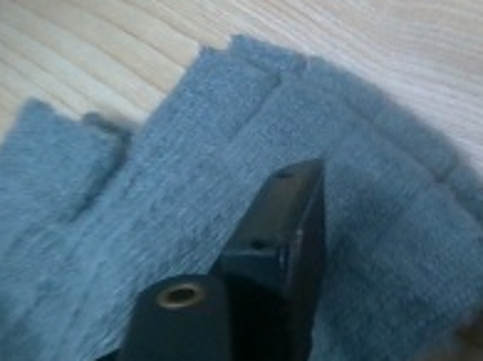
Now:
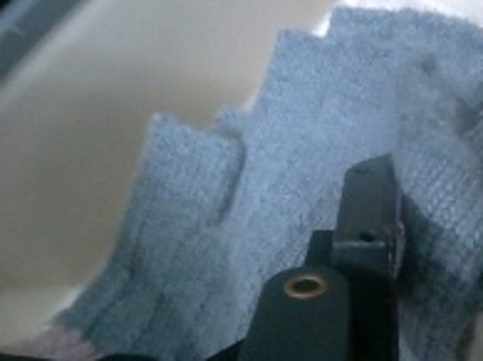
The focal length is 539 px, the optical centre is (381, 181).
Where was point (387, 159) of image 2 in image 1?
moved
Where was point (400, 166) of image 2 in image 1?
moved
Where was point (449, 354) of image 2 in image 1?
moved
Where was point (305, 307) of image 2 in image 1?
on the gripper
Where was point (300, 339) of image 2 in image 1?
on the gripper
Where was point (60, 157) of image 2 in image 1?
out of view
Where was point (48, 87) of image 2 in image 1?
out of view
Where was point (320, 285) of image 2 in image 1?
on the gripper
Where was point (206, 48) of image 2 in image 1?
out of view
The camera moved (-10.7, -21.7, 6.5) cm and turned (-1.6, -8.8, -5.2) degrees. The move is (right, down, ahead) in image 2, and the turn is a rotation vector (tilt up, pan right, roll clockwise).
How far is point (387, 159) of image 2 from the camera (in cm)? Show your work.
In image 1: it moved, so can't triangulate
Estimated depth ≈ 10.0 cm
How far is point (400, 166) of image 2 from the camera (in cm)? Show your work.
In image 1: it moved, so can't triangulate
Estimated depth ≈ 9.8 cm
